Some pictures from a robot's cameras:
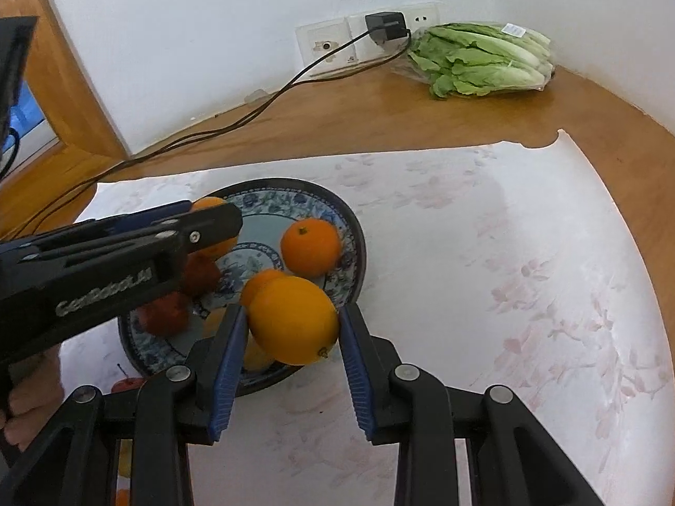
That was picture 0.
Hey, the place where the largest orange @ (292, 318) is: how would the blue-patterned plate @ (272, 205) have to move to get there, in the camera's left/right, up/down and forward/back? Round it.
right by 2 centimeters, down by 5 centimeters and back by 14 centimeters
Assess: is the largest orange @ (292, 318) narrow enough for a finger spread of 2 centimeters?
no
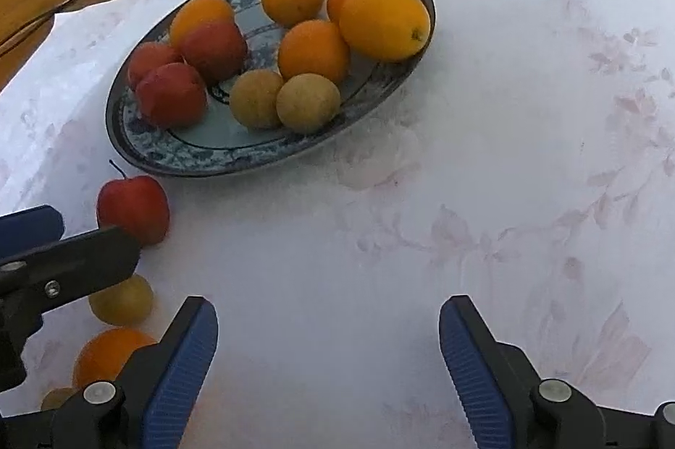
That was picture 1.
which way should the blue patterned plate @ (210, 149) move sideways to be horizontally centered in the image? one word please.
right
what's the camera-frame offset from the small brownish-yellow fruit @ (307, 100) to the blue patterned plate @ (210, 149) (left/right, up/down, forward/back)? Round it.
left by 4 centimeters, down by 2 centimeters and forward by 3 centimeters
